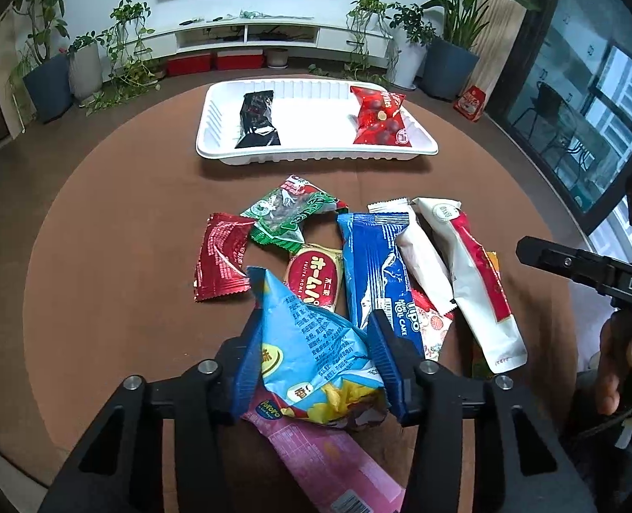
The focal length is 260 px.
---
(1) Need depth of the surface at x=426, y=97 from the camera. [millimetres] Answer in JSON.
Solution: {"answer_mm": 1658}
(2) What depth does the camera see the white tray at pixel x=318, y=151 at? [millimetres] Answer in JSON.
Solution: {"answer_mm": 239}
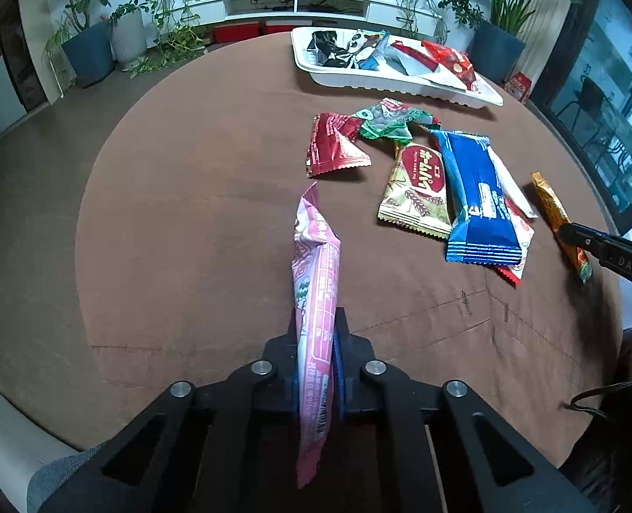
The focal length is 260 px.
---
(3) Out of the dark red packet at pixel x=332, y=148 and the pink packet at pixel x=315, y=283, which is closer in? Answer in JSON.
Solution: {"answer": "pink packet"}
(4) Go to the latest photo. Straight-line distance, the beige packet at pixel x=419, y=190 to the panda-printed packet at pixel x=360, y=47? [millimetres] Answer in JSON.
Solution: {"answer_mm": 217}
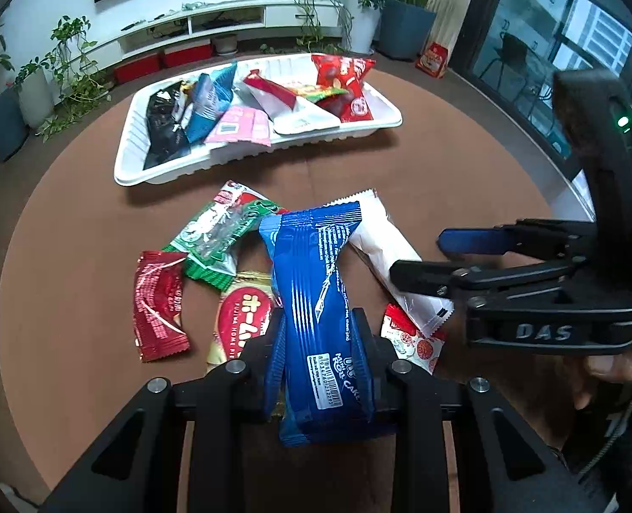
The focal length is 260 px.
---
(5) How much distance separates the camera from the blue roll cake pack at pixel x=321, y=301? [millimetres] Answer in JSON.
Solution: {"answer_mm": 122}
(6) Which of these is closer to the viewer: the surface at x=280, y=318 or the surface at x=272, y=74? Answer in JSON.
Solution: {"answer": "surface at x=280, y=318"}
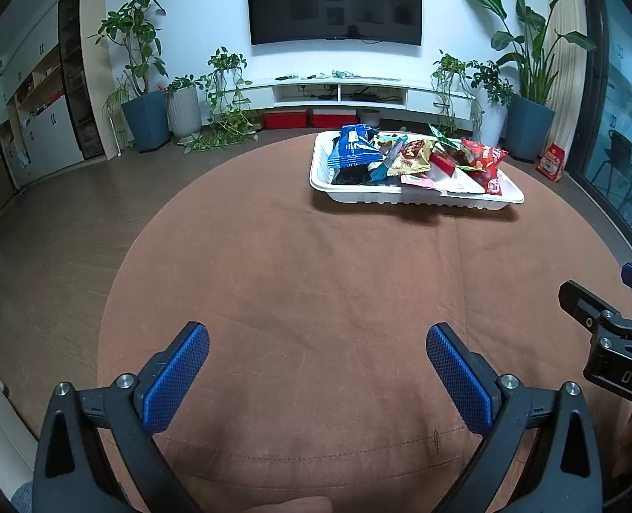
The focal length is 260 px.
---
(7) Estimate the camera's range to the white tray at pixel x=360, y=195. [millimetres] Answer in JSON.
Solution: {"answer_mm": 260}
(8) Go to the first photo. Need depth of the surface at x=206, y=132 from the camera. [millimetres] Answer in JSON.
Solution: {"answer_mm": 216}
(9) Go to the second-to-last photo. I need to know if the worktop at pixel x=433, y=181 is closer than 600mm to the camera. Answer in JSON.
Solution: {"answer": true}
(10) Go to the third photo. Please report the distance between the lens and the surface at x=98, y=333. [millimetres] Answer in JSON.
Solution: {"answer_mm": 135}
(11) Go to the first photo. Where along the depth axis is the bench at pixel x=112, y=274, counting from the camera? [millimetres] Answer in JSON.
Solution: {"answer_mm": 150}
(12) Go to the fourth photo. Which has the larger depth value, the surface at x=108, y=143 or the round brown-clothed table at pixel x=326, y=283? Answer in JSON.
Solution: {"answer": "surface at x=108, y=143"}
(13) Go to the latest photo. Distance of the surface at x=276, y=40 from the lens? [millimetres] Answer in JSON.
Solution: {"answer_mm": 1452}
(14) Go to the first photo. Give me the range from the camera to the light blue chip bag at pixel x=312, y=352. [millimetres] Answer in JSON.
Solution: {"answer_mm": 104}
